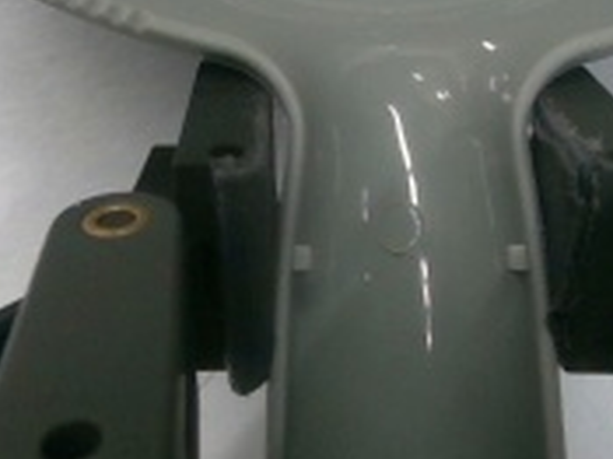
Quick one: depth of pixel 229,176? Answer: It's about 3.0 in away.
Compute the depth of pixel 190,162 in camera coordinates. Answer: It's 3.0 in away.
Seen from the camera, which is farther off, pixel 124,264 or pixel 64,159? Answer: Looks like pixel 64,159.
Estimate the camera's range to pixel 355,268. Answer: 3.4 in or so.
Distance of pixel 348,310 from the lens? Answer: It's roughly 3.4 in from the lens.
